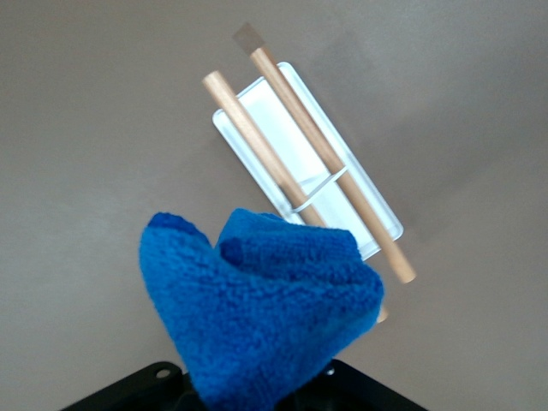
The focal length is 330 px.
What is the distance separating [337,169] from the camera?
0.917 feet

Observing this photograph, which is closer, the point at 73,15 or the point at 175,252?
the point at 175,252

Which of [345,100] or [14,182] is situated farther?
[14,182]

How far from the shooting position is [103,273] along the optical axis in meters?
0.421

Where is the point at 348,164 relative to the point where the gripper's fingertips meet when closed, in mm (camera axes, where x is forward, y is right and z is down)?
(216, 93, -113)

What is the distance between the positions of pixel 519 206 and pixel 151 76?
0.454 metres

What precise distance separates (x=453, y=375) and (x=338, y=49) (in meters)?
0.432

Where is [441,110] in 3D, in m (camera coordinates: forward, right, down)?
(0.372, 0.186, -0.111)

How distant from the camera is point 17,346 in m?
0.443

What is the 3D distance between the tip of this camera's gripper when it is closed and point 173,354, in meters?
0.329

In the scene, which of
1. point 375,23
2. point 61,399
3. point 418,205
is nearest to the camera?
point 375,23

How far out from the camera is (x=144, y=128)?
38.6cm

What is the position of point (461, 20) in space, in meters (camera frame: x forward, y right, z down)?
(0.355, 0.200, -0.203)

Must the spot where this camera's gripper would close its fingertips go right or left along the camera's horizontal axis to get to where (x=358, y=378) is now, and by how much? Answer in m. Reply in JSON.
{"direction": "right", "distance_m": 0.036}

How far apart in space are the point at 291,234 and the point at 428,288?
0.361 meters

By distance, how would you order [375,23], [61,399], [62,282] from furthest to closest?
[61,399] → [62,282] → [375,23]

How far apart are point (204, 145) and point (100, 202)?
0.148m

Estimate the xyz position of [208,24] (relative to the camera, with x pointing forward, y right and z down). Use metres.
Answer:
(0.364, -0.075, -0.204)

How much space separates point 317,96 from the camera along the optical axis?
374mm

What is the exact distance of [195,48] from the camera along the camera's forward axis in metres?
0.369

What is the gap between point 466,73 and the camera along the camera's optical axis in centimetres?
36.4

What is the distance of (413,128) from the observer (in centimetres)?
37.7

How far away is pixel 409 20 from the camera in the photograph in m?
0.357

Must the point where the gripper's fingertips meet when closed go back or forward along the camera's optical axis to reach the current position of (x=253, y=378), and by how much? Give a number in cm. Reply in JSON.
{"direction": "back", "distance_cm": 6.6}

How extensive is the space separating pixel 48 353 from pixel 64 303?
0.078 meters

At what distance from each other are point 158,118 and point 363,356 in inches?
15.39

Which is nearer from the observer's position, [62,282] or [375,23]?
[375,23]
